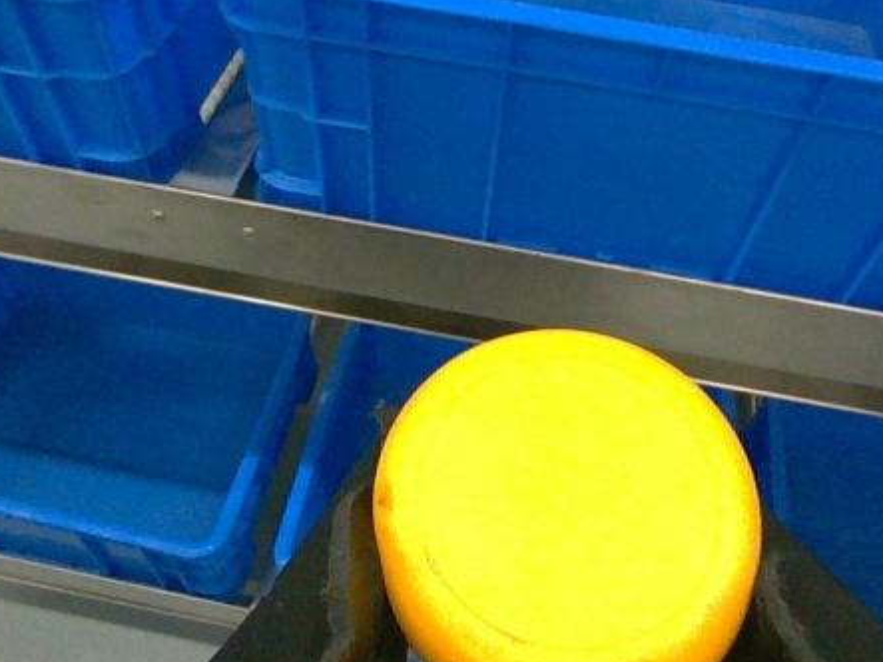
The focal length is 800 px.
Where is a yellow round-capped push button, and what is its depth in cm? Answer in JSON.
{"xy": [567, 509], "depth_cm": 7.2}
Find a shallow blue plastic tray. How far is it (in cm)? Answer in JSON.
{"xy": [585, 90], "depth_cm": 36.1}
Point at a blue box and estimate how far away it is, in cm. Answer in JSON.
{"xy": [0, 365], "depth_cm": 97.8}
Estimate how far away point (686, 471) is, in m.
0.08
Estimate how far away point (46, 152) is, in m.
0.46
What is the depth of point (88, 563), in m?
0.80
